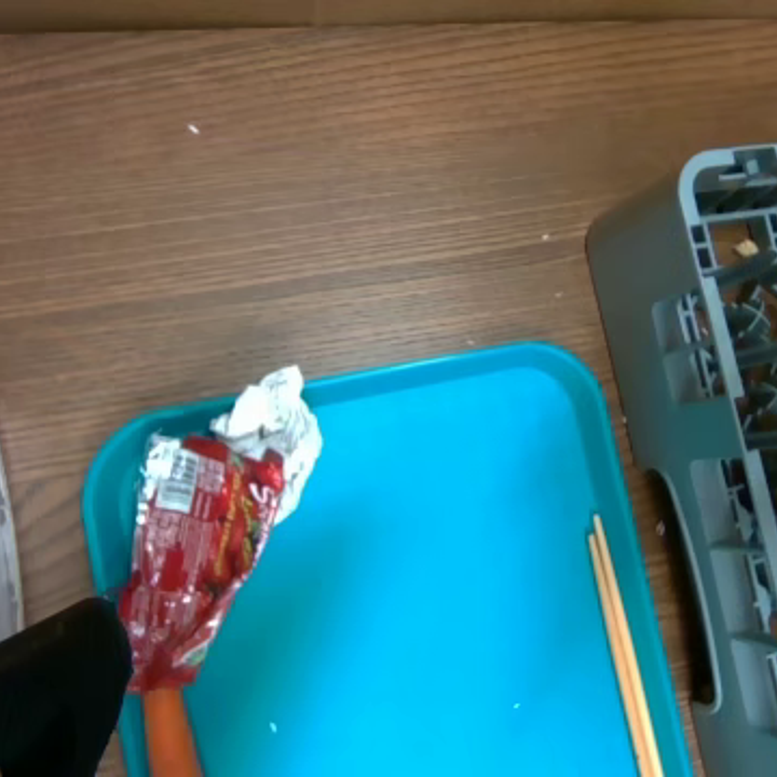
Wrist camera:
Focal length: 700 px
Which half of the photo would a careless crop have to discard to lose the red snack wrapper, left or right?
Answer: Left.
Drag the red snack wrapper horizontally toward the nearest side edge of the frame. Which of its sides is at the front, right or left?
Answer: Left.
